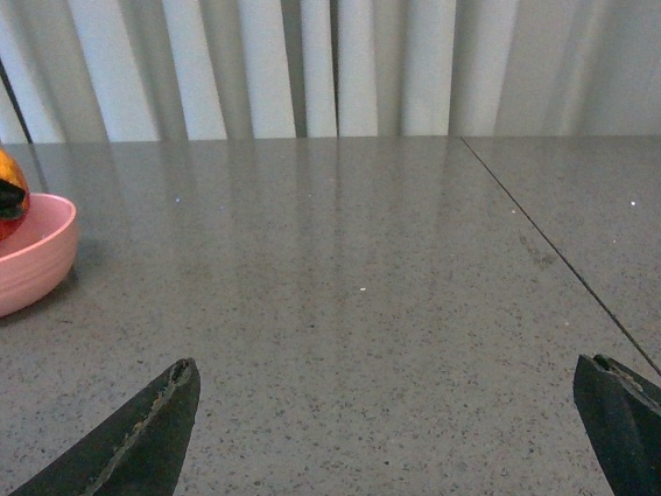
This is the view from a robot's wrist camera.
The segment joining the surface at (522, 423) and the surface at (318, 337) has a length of 12.5 cm.
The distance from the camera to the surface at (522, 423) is 22.9 cm.
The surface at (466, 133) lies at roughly 71.5 cm from the camera.
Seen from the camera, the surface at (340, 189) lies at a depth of 52.0 cm.
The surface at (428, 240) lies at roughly 40.8 cm from the camera.
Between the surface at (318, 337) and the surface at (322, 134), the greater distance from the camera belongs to the surface at (322, 134).
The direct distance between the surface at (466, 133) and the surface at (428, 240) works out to 37.2 cm.
